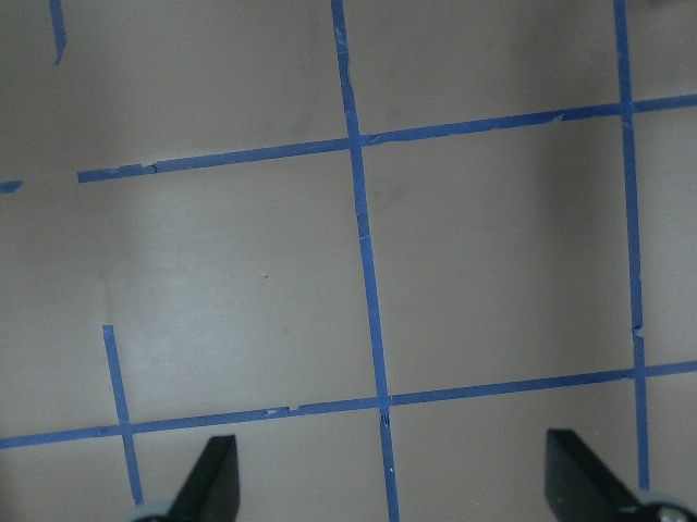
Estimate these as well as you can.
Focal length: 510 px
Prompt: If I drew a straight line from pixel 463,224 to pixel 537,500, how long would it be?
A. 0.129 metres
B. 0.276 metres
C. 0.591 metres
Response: B.

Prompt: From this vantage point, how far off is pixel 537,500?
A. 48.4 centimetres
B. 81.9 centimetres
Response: A.

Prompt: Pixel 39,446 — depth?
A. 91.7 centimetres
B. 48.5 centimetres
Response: B.

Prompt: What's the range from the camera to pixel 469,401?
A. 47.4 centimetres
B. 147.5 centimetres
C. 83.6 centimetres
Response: A.

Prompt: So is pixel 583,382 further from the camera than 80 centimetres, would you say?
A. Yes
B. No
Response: B.

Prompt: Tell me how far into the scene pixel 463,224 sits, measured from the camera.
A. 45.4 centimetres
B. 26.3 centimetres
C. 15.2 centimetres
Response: A.

